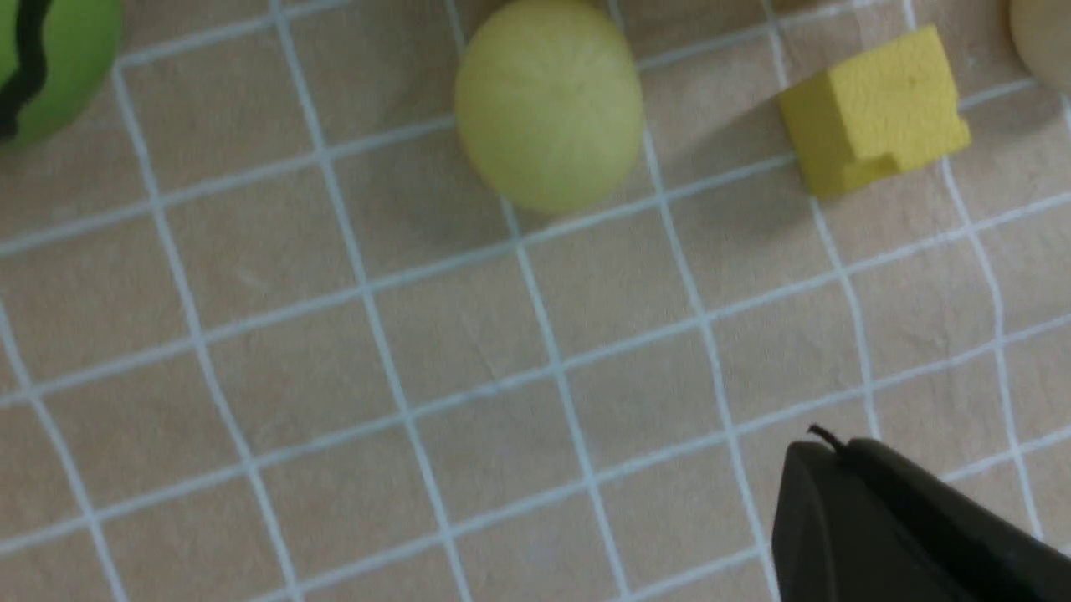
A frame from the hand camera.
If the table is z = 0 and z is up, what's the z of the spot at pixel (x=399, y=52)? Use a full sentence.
Measured up from the table, the spot at pixel (x=399, y=52) is at 0 millimetres.

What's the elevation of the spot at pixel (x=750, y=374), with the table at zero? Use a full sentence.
The spot at pixel (x=750, y=374) is 0 millimetres above the table.

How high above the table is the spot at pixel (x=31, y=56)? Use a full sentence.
Relative to the table, the height of the spot at pixel (x=31, y=56) is 55 millimetres.

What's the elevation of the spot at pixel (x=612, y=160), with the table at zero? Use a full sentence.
Measured up from the table, the spot at pixel (x=612, y=160) is at 27 millimetres.

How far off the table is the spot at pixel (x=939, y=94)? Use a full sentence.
The spot at pixel (x=939, y=94) is 32 millimetres above the table.

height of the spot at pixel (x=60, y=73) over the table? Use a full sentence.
Relative to the table, the height of the spot at pixel (x=60, y=73) is 46 millimetres.

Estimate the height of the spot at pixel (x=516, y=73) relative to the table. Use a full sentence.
Relative to the table, the height of the spot at pixel (x=516, y=73) is 29 millimetres.

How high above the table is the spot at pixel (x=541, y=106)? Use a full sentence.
The spot at pixel (x=541, y=106) is 30 millimetres above the table.

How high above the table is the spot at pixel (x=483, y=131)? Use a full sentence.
Relative to the table, the height of the spot at pixel (x=483, y=131) is 22 millimetres.

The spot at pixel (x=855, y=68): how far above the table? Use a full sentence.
Relative to the table, the height of the spot at pixel (x=855, y=68) is 31 millimetres.

